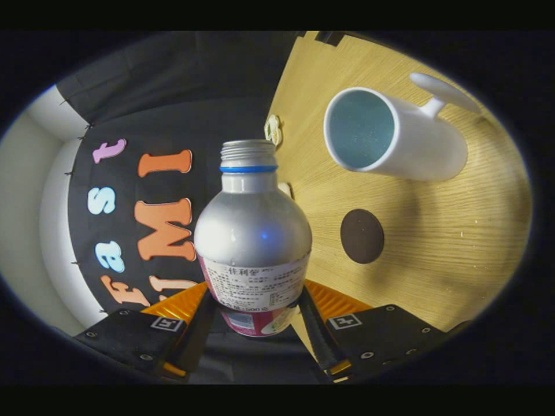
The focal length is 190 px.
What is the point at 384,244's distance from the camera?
164mm

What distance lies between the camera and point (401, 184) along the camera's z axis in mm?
137

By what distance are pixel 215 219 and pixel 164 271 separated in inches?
28.84

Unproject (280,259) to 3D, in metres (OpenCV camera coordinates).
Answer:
(0.002, 0.026, 0.081)

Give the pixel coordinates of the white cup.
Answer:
[390, 136]

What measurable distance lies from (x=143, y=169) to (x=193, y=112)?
0.32 metres

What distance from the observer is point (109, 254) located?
1.772ft

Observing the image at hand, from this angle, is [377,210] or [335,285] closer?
[377,210]

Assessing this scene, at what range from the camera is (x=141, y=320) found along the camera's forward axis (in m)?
0.06

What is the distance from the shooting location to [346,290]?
225 mm

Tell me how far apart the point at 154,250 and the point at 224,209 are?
2.325 ft

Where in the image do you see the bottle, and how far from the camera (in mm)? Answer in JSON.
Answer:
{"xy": [252, 231], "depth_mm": 78}

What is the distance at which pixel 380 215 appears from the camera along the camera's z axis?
16.8 cm

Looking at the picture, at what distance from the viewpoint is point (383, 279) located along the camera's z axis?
0.16 meters

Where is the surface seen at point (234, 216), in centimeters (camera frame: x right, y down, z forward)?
(-1.9, 0.4, 8.0)

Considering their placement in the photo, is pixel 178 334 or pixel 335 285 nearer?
pixel 178 334

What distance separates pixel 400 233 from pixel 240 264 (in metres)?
0.14

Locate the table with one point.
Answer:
(430, 254)

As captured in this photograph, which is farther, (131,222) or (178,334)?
(131,222)

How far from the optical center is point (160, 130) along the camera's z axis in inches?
22.76
